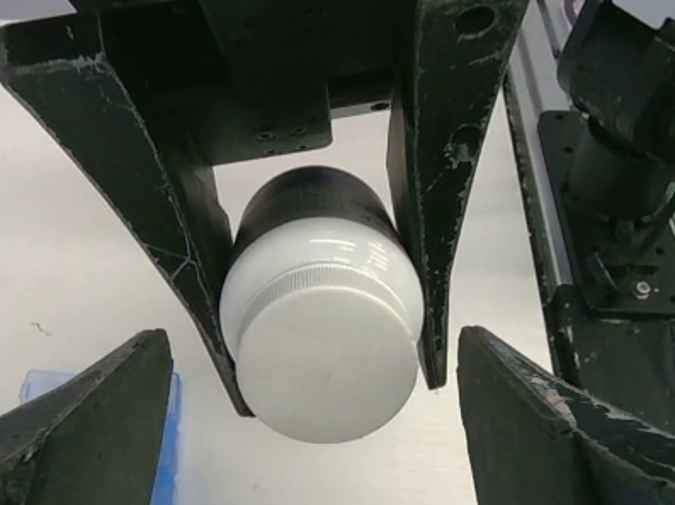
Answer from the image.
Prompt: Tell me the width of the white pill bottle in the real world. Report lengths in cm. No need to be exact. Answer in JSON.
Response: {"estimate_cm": 5}

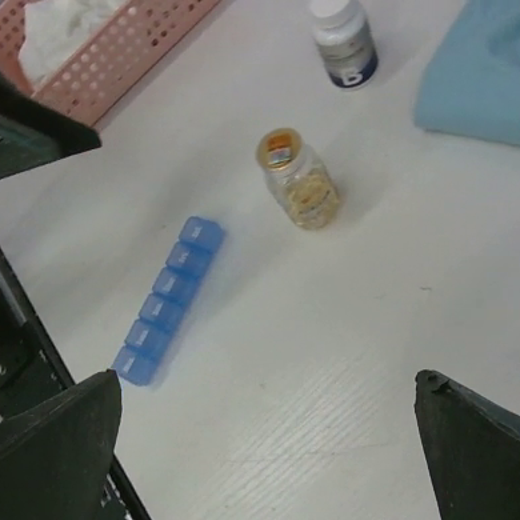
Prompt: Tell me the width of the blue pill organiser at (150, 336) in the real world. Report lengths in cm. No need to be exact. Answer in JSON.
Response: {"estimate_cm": 4}

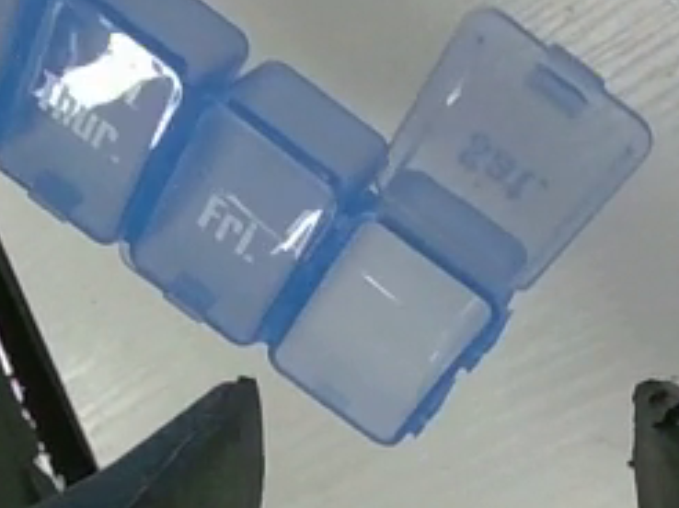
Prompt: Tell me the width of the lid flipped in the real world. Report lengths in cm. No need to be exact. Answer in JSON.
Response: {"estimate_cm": 3}

